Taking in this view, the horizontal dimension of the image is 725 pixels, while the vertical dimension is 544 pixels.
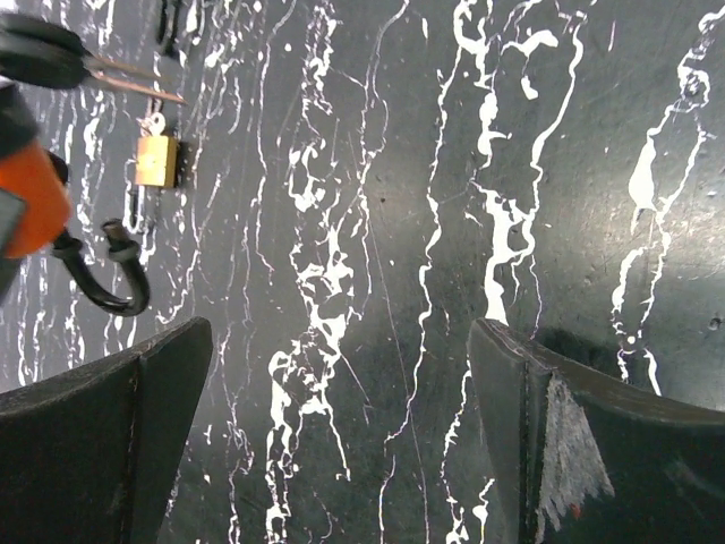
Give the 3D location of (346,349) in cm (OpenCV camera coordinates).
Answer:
(-1.0, 4.3, 26.1)

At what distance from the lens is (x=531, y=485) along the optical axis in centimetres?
9.9

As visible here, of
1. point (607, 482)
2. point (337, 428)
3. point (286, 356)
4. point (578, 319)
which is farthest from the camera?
point (286, 356)

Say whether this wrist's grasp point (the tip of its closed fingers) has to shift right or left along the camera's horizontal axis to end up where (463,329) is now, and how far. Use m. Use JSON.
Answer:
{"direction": "right", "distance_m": 0.058}

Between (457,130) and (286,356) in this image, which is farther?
(286,356)

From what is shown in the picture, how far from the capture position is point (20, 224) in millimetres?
118

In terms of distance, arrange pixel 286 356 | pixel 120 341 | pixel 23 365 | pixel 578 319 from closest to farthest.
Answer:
pixel 578 319 < pixel 286 356 < pixel 120 341 < pixel 23 365

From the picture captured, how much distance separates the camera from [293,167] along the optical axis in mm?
286

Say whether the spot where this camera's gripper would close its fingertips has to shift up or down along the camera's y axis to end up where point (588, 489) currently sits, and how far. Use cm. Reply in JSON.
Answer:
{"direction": "down", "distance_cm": 1.9}

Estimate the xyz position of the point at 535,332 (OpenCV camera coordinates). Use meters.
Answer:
(0.077, 0.025, 0.199)

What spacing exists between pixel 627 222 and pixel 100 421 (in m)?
0.189

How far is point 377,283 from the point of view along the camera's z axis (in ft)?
0.815

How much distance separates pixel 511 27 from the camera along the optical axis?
206 mm

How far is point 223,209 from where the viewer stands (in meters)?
0.328

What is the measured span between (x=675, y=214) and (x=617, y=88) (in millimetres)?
56

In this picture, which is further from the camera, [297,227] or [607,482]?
[297,227]

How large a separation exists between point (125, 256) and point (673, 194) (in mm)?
210

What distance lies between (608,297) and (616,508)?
130 millimetres

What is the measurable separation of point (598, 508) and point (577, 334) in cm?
12.7

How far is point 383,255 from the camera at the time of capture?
246 millimetres

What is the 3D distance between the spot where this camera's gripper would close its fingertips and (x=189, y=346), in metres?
0.047

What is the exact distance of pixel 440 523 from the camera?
0.225 m

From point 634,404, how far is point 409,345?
166 millimetres

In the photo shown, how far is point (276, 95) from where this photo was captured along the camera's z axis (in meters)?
0.297

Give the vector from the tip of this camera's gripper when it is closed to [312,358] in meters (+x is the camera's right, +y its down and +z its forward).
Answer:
(-0.024, 0.034, 0.128)

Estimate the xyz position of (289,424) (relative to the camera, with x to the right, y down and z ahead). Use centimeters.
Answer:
(-4.8, 9.6, 28.8)

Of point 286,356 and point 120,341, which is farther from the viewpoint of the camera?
point 120,341
